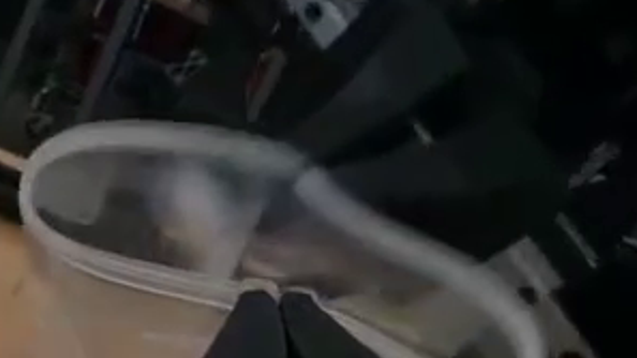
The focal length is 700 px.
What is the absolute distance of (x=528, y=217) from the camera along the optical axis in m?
0.19

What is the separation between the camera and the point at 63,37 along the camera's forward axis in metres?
3.00

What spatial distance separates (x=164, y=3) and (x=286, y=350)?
253.9 centimetres

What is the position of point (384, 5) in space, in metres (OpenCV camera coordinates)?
(0.017, -0.047, 0.194)

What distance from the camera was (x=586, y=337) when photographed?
19.9 centimetres

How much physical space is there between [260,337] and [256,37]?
0.16m

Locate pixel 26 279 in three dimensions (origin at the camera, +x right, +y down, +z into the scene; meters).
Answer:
(-0.199, 0.069, 0.449)

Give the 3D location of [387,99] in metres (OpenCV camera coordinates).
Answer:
(0.016, -0.020, 0.178)

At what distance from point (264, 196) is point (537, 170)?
0.249 ft

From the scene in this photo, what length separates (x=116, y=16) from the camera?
2.72 m

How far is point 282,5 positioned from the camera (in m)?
0.23

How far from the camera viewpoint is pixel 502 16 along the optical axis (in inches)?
8.34

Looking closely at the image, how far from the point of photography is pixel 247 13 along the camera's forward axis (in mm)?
235

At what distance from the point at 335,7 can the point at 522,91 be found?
0.198 ft

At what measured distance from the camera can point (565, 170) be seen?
210 millimetres

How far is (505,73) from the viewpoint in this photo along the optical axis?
21.0 cm
